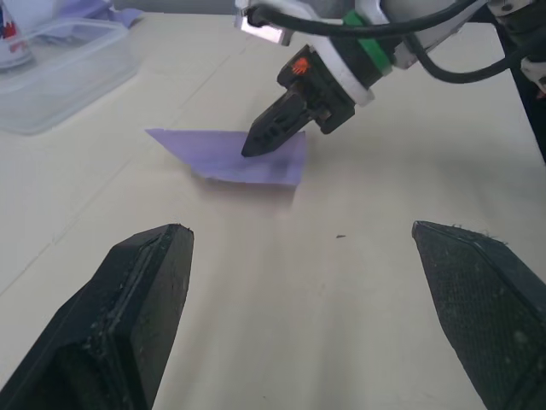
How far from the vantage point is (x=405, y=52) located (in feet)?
0.702

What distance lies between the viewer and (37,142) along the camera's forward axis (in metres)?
0.362

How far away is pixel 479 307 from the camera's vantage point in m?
0.069

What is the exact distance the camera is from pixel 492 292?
6.5 cm

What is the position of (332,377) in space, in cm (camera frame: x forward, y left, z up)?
(18.0, -3.2, -9.3)

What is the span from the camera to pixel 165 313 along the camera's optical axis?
0.073 m

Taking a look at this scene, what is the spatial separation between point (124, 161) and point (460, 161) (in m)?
0.309

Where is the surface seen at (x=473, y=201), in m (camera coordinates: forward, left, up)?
(0.263, -0.158, 0.002)

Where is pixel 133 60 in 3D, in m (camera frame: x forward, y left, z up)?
(0.449, 0.188, 0.193)

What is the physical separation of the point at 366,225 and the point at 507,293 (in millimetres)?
191

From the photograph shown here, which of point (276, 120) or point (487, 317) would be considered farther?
point (276, 120)

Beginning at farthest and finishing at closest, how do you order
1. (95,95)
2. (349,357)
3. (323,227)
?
1. (95,95)
2. (323,227)
3. (349,357)

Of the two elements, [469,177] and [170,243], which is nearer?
[170,243]

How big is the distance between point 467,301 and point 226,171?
0.234 metres

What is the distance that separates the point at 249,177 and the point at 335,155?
0.082 meters

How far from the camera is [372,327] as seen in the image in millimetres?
197

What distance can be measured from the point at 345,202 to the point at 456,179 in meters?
0.101

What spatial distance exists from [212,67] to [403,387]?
0.429m

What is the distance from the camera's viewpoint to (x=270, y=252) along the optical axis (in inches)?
9.37

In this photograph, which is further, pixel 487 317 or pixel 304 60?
pixel 304 60

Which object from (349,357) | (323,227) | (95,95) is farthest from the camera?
(95,95)

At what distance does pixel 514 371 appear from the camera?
60 millimetres

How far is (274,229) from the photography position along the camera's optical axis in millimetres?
251
